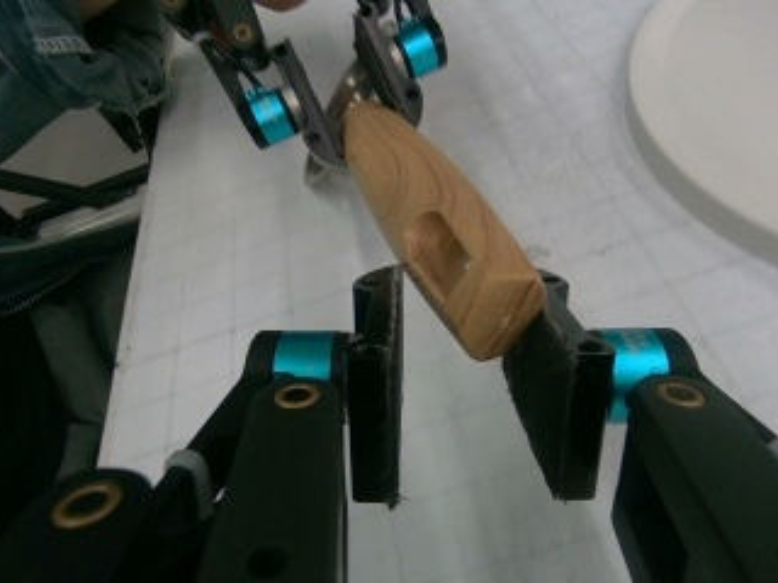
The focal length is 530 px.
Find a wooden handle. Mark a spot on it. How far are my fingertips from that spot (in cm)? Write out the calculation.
Where the fingertips would meet: pixel (443, 321), depth ≈ 11.2 cm
Wooden handle: pixel (460, 253), depth ≈ 9.0 cm
Forward = object depth - fingertip depth = 9.0 - 11.2 = -2.2 cm
Right of the fingertips ≈ 0.1 cm
Down from the fingertips ≈ -1.3 cm
Distance = √(forward² + right² + down²) = √((-2.2)² + 0.1² + (-1.3)²) = 2.6 cm
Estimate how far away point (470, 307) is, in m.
0.086
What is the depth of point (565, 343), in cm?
7.5
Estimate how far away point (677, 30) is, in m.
0.206
